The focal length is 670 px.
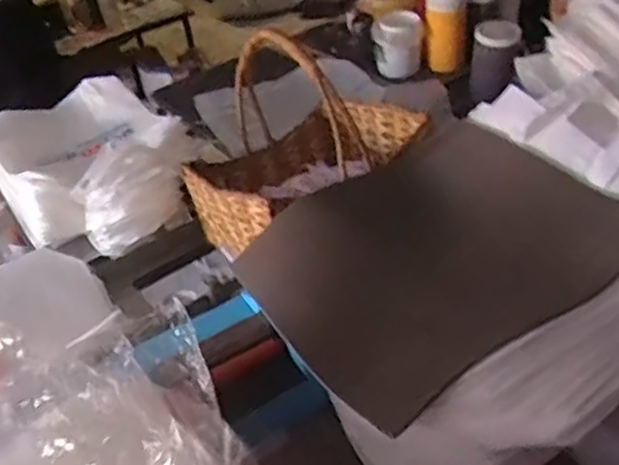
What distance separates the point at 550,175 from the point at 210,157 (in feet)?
2.696

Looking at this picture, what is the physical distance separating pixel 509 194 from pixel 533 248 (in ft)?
0.270

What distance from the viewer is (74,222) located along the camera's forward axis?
1.201 m

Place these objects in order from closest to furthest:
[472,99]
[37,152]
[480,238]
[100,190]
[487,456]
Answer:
1. [487,456]
2. [480,238]
3. [100,190]
4. [37,152]
5. [472,99]

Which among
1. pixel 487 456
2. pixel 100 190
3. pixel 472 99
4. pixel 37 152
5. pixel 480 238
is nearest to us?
pixel 487 456

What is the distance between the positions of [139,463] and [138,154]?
724 millimetres

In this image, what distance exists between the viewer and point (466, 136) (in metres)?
0.976

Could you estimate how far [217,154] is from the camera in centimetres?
151.7

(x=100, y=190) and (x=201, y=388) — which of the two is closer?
(x=201, y=388)

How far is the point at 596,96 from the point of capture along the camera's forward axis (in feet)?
3.165

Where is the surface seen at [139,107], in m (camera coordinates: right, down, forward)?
(-0.383, -0.280, 1.491)

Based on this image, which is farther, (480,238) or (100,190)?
(100,190)

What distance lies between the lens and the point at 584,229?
89.9 cm

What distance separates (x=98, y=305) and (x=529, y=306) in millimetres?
681

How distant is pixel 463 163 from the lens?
972 mm

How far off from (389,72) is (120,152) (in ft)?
2.425

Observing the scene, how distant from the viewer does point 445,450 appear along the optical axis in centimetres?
72.9

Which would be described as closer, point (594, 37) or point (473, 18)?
point (594, 37)

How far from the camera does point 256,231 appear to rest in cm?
98.7

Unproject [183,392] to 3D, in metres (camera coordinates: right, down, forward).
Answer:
(-0.134, 0.169, 0.711)

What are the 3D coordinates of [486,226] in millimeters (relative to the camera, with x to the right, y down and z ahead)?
(251, -9, 955)

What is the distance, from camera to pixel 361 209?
96.7cm

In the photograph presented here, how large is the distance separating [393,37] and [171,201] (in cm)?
65.2
